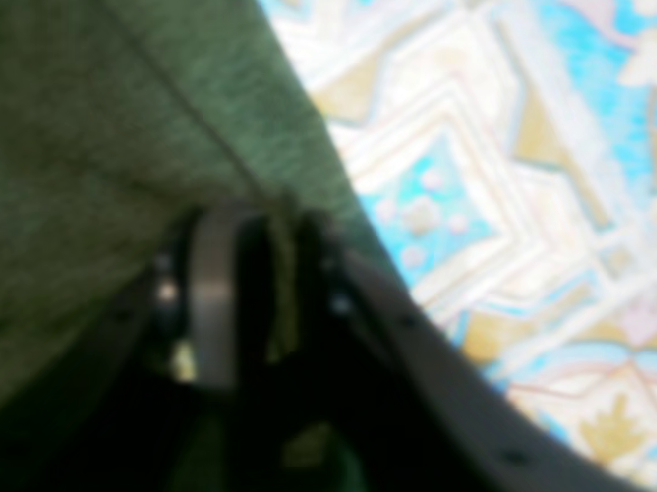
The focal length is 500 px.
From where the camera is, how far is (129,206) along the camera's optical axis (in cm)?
10.5

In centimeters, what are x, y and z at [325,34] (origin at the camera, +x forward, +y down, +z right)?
(12.4, -5.1, -0.1)

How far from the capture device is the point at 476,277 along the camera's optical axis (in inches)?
5.22

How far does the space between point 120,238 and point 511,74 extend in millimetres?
103

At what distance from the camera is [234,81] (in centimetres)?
10.8

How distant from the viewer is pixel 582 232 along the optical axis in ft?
0.45

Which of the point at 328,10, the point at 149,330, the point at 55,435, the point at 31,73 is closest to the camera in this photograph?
the point at 55,435

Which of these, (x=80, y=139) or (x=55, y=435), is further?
(x=80, y=139)

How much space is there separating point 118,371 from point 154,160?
2.11 inches

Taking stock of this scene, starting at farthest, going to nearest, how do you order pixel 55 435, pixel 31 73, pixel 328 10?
pixel 328 10, pixel 31 73, pixel 55 435

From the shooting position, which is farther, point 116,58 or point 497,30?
point 497,30

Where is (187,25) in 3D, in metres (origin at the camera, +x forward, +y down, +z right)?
(0.105, -0.047, -0.031)

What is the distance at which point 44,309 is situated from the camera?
0.10m

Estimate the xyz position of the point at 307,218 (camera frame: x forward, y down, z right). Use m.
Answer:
(0.109, -0.006, -0.005)

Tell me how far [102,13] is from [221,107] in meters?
0.03

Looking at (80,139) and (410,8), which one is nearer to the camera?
(80,139)

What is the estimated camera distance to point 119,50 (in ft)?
0.34

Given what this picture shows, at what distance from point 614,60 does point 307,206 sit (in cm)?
8.9

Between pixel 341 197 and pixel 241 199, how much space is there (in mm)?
24

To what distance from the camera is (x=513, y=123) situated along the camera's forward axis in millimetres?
133

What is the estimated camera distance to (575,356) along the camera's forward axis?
13.9 cm

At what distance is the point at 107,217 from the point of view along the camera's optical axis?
10.4 centimetres

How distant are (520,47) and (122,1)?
0.10 meters
